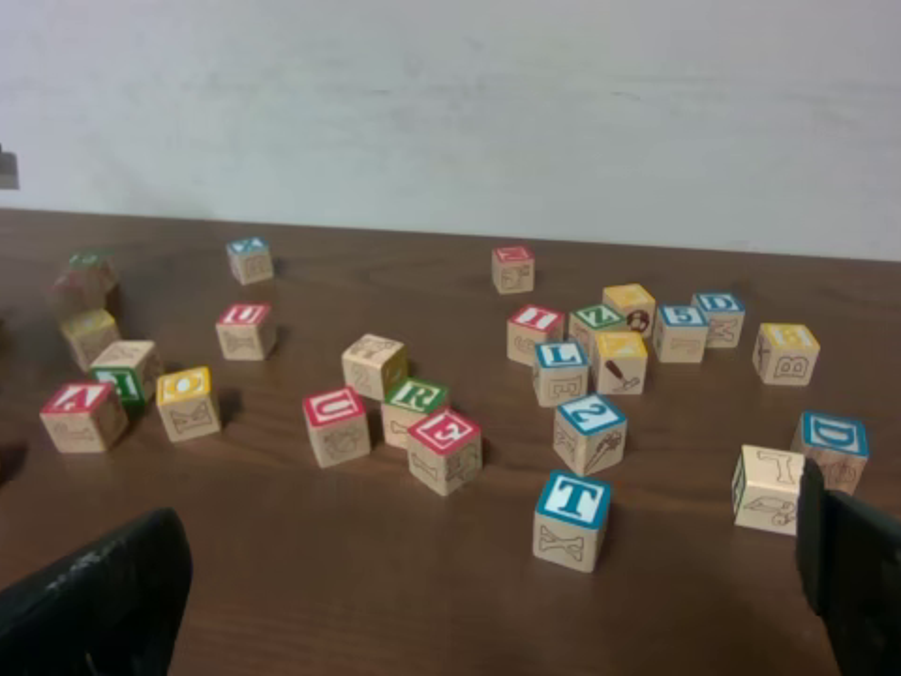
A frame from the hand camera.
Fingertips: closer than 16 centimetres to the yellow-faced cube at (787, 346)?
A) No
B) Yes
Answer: A
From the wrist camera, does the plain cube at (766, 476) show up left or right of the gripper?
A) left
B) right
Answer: B
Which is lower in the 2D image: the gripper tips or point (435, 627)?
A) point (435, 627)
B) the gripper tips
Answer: A
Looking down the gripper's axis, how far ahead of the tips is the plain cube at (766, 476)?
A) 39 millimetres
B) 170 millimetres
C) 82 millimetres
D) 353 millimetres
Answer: B
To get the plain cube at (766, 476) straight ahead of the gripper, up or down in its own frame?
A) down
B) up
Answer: A
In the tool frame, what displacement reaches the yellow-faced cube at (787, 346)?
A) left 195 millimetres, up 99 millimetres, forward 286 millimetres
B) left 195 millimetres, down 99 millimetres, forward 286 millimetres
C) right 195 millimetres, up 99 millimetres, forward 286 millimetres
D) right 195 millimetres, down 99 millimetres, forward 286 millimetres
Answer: D
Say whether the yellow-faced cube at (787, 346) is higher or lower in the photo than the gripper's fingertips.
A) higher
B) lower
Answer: A
